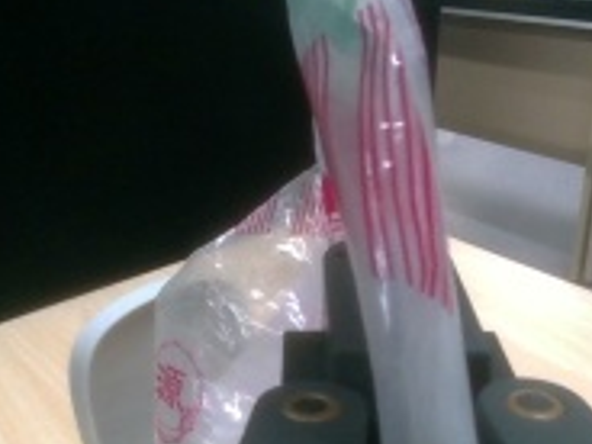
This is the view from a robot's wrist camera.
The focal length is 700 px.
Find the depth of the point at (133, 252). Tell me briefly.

Roughly 41.4 in from the viewpoint.

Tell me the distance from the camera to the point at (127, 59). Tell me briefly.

Around 38.4 in.

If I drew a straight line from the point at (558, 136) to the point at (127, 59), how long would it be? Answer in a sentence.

That's roughly 51.7 in.

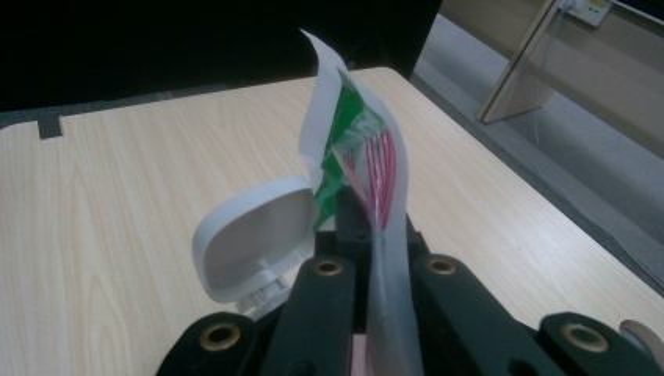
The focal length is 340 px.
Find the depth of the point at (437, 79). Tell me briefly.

Roughly 82.8 in from the viewpoint.

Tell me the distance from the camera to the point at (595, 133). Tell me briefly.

Around 78.9 in.

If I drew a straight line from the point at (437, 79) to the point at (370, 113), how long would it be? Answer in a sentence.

That's roughly 86.6 in.

